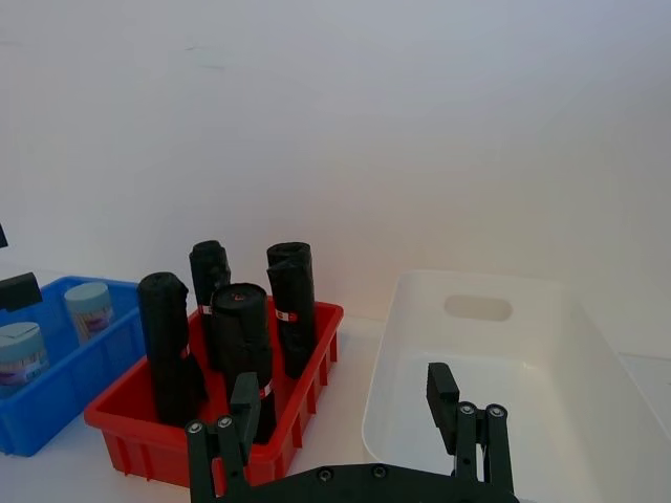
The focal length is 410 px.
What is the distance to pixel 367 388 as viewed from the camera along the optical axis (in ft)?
1.571

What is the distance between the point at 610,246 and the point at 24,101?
2.847ft

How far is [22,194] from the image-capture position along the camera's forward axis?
72.0cm

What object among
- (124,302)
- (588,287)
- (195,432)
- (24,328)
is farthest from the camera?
(124,302)

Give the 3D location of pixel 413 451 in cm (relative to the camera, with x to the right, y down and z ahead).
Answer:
(7.7, 19.3, 39.7)

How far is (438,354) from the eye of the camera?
1.716 feet

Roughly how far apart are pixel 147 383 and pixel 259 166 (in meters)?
0.314

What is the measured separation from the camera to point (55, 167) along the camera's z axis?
678mm

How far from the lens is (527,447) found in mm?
393

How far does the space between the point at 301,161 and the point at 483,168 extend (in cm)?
23.5

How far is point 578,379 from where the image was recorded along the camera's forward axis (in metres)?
0.407

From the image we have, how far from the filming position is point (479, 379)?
1.580ft

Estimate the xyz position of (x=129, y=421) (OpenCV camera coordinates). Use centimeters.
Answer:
(-16.9, 14.1, 33.9)

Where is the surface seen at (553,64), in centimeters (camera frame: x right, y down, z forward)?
(23.8, -20.4, 44.4)

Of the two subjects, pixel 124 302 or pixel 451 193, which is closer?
pixel 451 193

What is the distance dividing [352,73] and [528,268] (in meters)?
0.332

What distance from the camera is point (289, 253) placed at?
43.5cm

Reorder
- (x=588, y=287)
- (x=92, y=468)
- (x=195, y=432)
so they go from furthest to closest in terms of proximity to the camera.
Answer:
(x=588, y=287)
(x=92, y=468)
(x=195, y=432)

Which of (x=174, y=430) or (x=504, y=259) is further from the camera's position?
(x=504, y=259)

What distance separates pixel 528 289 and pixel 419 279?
0.124 meters

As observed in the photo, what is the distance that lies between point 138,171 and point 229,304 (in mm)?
410

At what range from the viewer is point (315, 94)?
1.724ft

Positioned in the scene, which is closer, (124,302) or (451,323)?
(451,323)
